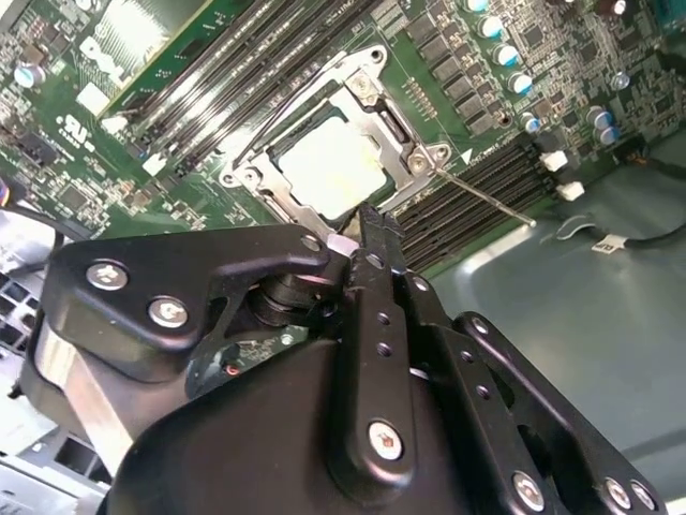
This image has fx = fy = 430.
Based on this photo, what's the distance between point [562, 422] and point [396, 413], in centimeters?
Looks like 4.8 cm.
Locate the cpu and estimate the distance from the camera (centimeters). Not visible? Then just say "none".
[331, 166], 20.7 cm
